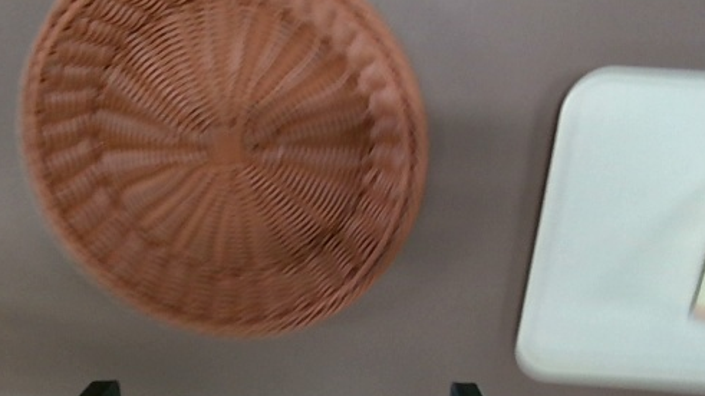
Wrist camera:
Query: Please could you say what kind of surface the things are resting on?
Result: They are resting on a plain, flat, grey-brown surface.
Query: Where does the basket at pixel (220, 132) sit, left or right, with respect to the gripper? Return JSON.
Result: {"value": "left"}
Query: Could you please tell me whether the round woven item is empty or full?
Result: It is empty.
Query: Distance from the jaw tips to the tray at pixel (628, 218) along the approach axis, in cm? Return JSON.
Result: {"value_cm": 28.7}
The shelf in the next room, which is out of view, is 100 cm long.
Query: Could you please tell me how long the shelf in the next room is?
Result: 100 cm
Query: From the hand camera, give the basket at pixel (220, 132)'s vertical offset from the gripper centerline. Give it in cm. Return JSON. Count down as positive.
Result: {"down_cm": -6.8}
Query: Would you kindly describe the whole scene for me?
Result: A round, reddish-brown wicker basket sits at the left, seen from above, on a plain grey-brown surface. At the right is part of a pale, rounded-corner tray or board, with a small piece of something light-coloured at the photo's edge. Two dark tips, probably the gripper's, show along the bottom.
